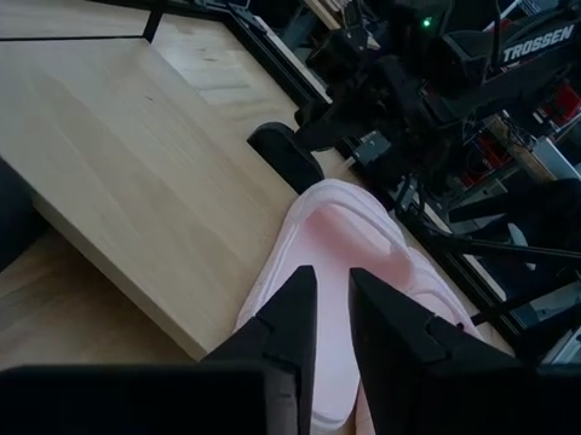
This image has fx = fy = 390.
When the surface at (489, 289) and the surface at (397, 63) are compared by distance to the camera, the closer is the surface at (397, 63).
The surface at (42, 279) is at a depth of 22.4 centimetres.
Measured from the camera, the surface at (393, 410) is 7.1 centimetres away.
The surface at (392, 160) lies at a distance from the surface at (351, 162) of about 7.0 centimetres.
